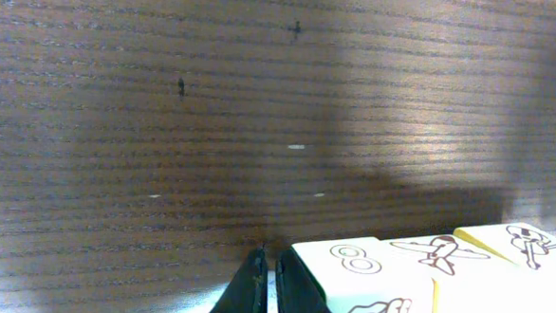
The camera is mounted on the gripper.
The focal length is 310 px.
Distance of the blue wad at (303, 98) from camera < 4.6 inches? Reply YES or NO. There isn't a blue wad in this view.
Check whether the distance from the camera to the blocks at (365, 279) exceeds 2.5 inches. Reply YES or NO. YES
